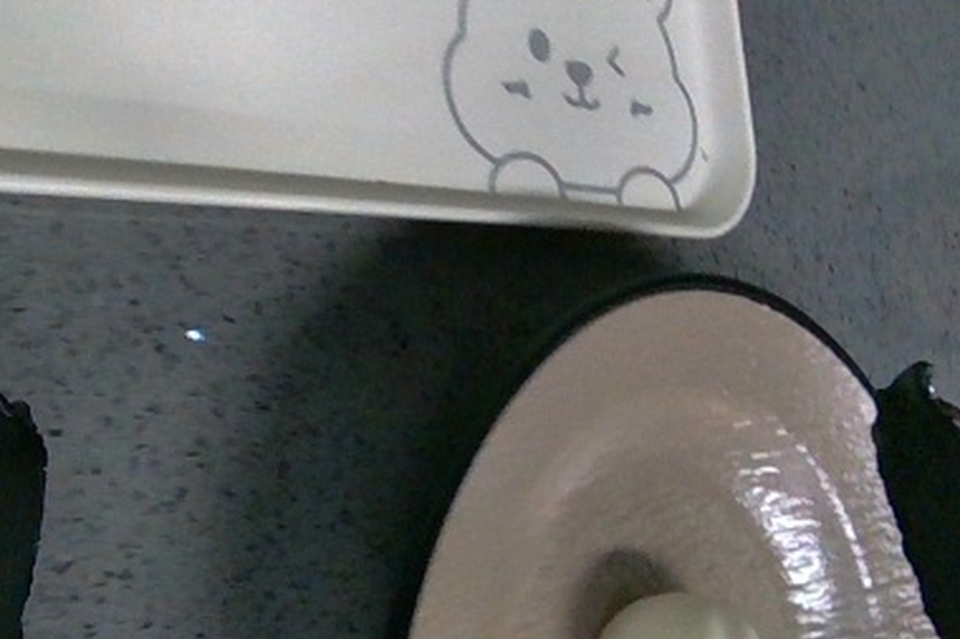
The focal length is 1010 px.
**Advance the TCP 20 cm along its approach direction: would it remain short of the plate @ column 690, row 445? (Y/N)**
N

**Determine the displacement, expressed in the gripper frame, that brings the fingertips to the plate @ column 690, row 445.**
8.1 cm to the right, then 12.4 cm down, then 12.7 cm forward

